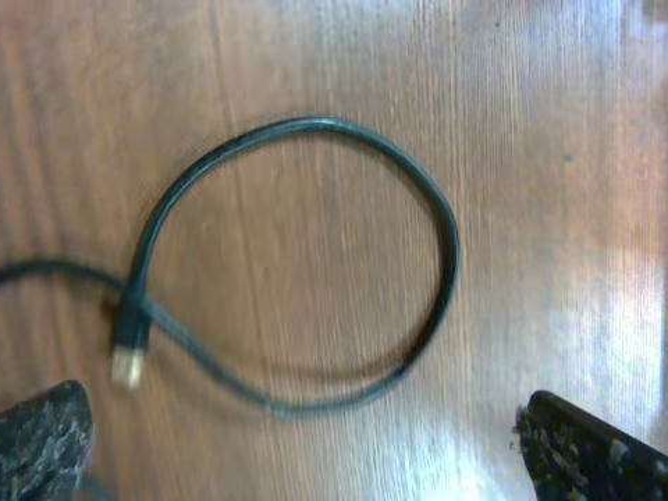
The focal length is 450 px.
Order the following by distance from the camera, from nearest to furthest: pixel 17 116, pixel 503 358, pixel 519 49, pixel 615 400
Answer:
pixel 17 116 → pixel 519 49 → pixel 503 358 → pixel 615 400

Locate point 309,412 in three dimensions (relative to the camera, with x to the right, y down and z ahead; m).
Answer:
(-0.012, 0.076, 0.212)

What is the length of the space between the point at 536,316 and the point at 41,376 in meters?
0.23

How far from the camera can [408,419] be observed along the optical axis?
0.23 m

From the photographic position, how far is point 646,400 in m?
0.28

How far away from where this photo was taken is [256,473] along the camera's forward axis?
210 mm

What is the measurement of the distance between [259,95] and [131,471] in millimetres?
170

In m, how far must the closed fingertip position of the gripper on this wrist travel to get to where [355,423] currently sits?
0.14

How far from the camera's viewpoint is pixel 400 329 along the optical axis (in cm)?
21.8

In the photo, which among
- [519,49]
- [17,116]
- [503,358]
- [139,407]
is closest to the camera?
[17,116]

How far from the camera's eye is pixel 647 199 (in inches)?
9.83

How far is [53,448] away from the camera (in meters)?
0.08

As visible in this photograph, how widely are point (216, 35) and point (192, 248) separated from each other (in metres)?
0.08

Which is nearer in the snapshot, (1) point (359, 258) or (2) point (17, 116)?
(2) point (17, 116)

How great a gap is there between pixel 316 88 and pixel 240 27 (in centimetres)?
3.8

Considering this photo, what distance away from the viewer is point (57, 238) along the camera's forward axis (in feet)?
0.55

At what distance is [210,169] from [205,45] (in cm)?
4.7

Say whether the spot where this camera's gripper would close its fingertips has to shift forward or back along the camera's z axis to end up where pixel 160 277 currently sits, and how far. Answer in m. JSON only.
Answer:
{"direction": "forward", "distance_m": 0.087}

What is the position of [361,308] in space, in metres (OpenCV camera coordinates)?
(0.012, 0.027, 0.210)

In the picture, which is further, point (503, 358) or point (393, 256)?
point (503, 358)

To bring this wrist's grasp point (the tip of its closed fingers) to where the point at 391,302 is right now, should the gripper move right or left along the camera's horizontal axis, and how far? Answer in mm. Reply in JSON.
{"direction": "right", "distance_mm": 32}

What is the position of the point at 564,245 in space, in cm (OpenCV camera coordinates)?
(11.9, -0.3, 23.8)

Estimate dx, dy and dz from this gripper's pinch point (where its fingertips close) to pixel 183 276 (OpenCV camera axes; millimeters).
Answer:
(-57, -23, 89)

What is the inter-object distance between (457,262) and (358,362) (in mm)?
67

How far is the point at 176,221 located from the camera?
7.07 inches

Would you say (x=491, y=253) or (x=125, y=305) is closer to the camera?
(x=125, y=305)

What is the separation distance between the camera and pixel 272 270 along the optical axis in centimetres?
19.5
